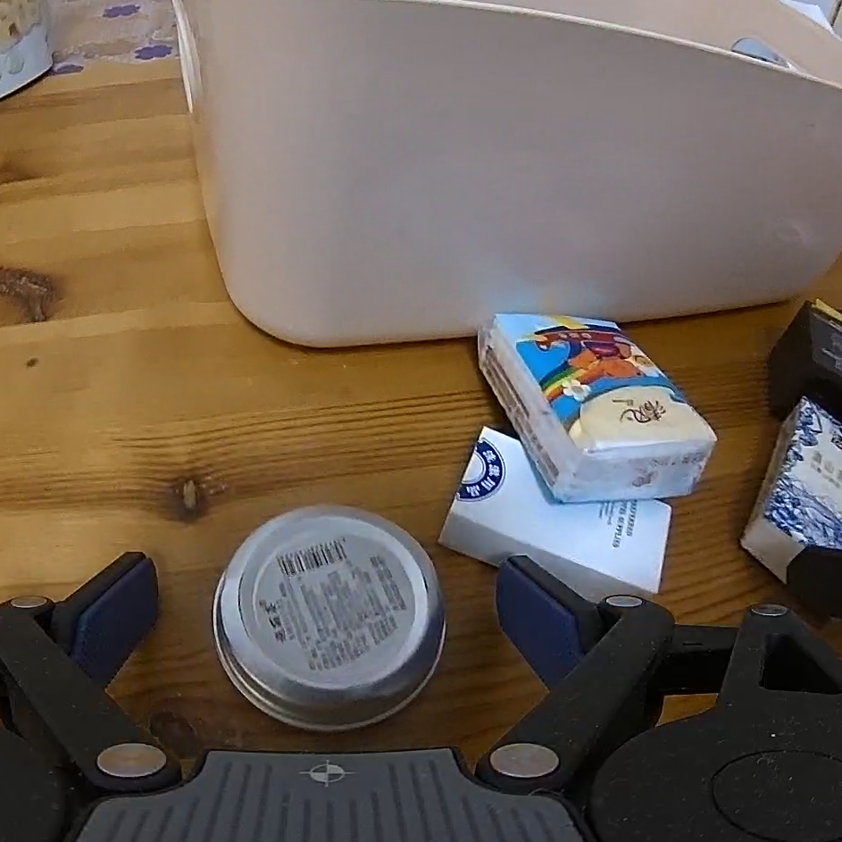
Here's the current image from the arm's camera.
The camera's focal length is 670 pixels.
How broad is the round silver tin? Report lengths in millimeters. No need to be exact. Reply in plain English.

Measured across, the round silver tin comes to 50 mm.

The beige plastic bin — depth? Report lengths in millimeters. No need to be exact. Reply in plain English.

The camera depth at the beige plastic bin is 134 mm.

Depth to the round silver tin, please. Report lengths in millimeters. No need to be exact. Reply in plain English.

The round silver tin is at a depth of 138 mm.

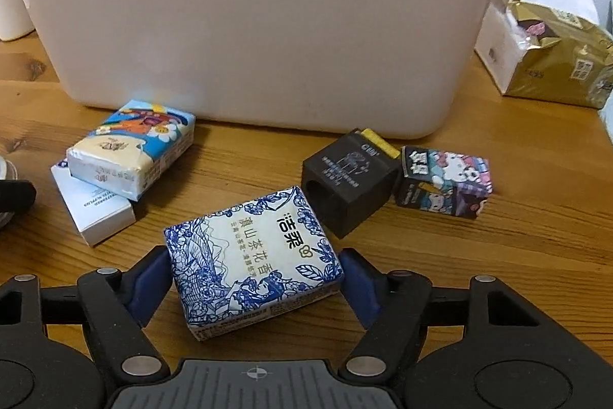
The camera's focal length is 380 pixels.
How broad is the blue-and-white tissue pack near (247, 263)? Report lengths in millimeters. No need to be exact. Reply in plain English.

Measured across, the blue-and-white tissue pack near (247, 263) comes to 54 mm.

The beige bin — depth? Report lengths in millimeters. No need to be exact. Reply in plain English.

The camera depth at the beige bin is 161 mm.

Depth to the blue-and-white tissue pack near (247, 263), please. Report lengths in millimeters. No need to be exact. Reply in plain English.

The blue-and-white tissue pack near (247, 263) is at a depth of 125 mm.

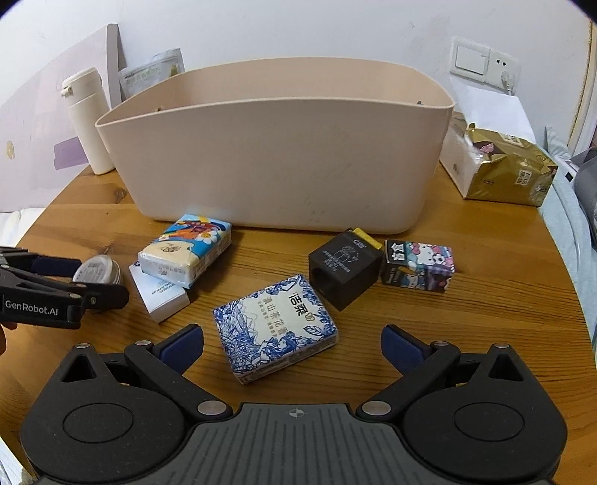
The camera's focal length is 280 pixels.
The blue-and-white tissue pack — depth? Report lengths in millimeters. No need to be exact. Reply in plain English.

The camera depth at the blue-and-white tissue pack is 153 mm.

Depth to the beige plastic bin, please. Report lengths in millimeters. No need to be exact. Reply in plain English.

The beige plastic bin is at a depth of 154 mm.

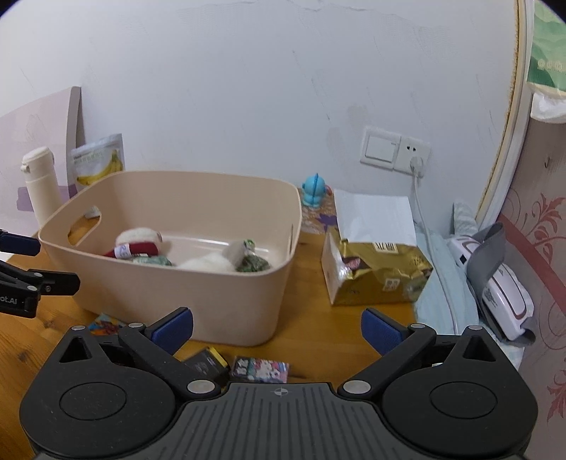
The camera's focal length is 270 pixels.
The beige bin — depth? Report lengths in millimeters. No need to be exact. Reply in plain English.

The camera depth at the beige bin is 382 mm.

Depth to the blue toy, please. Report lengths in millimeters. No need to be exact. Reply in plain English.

The blue toy is at a depth of 515 mm.

